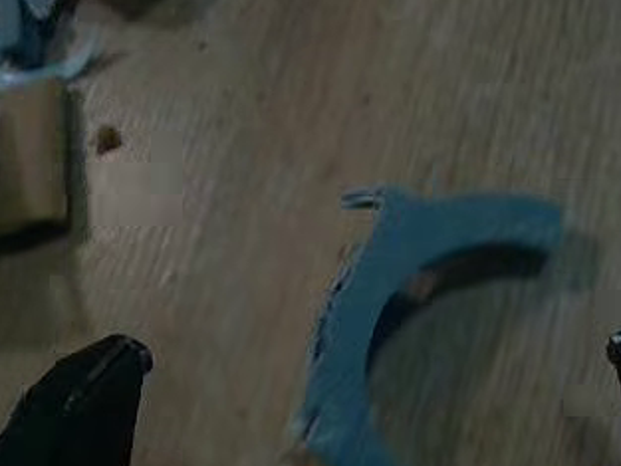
Quick one: the spot at pixel (x=389, y=199) or the spot at pixel (x=110, y=363), which is farther out from the camera?
A. the spot at pixel (x=110, y=363)
B. the spot at pixel (x=389, y=199)
Answer:
B. the spot at pixel (x=389, y=199)
Seen from the camera, which is farther off, the spot at pixel (x=383, y=455) or the spot at pixel (x=284, y=181)?
A. the spot at pixel (x=383, y=455)
B. the spot at pixel (x=284, y=181)
Answer:
B. the spot at pixel (x=284, y=181)
Determine whether the spot at pixel (x=370, y=403) is located at a distance greater than 10 inches from the camera.
A. Yes
B. No
Answer:
B. No
Camera-to-spot at pixel (x=110, y=260) range?
A. 11.3 inches
B. 7.3 inches
C. 4.7 inches
Answer:
B. 7.3 inches
i need the depth for the spot at pixel (x=193, y=344)
A. 2.8 inches
B. 4.3 inches
C. 6.7 inches
Answer:
C. 6.7 inches
